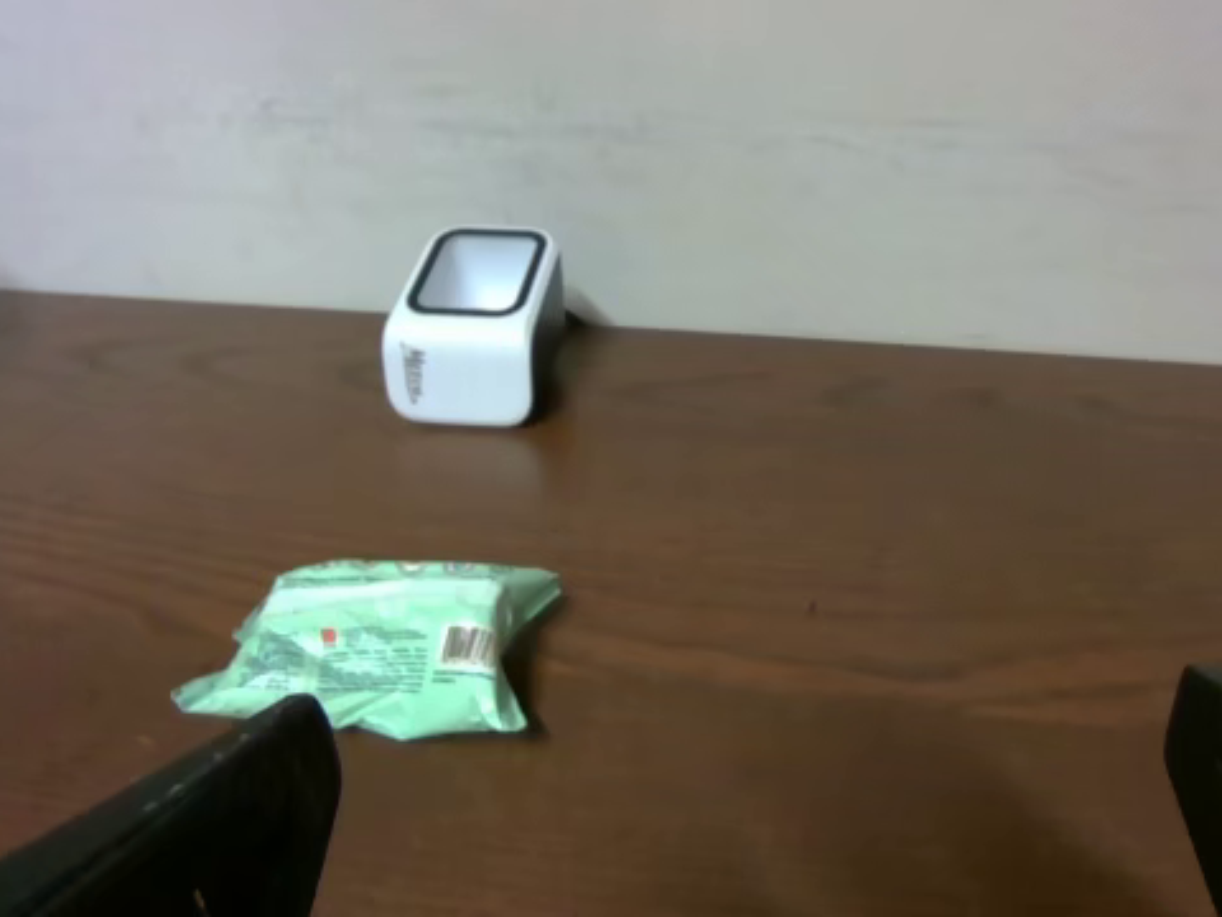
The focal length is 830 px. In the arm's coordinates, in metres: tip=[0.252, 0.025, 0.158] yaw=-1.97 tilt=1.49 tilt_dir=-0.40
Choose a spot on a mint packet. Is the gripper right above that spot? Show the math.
Mint packet: pixel (380, 635)
Spot straight below the gripper: below the picture
Error right in the picture ≈ -0.127 m
Error up in the picture ≈ 0.163 m
Picture right, in the arm's axes = (cos(yaw), sin(yaw)) = (cos(-1.97), sin(-1.97)) = (-0.389, -0.921)
Picture up, in the arm's axes = (-sin(yaw), cos(yaw)) = (0.921, -0.389)
Move = error right × picture right + error up × picture up = -0.127 × (-0.389, -0.921) + 0.163 × (0.921, -0.389) = (0.200, 0.054) m
New position = tip + move = (0.252, 0.025) + (0.200, 0.054) = (0.452, 0.079) m
Distance to move = √(0.200² + 0.054²) = 0.207 m
Lined up (within 0.02 m)? 0.207 ≥ 0.02, so no
